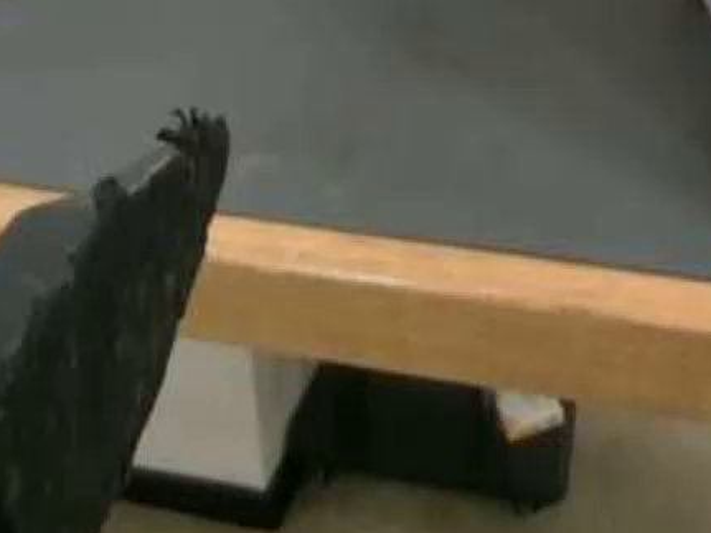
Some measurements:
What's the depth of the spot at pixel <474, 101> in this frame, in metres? 0.331
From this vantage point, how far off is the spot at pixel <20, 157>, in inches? 12.8
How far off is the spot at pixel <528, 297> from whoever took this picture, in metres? 0.239
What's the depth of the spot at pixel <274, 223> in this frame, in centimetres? 27.7
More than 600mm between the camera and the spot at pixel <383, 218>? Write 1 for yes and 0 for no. 0
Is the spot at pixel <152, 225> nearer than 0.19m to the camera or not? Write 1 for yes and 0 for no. 1
